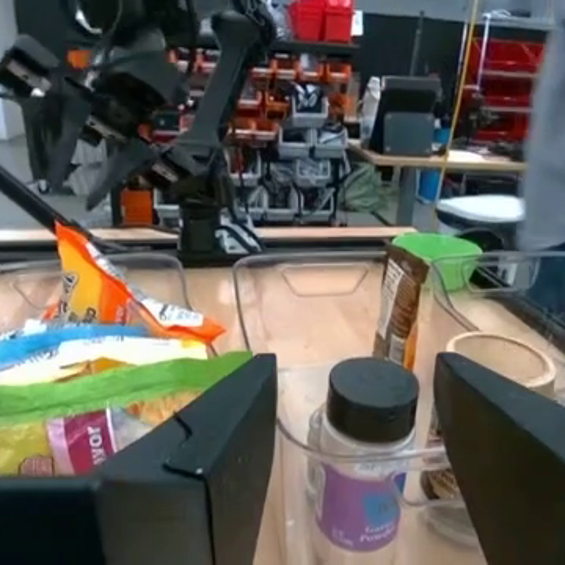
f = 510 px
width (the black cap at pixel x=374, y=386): 4 centimeters
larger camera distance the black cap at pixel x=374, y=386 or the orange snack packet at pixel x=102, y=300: The orange snack packet
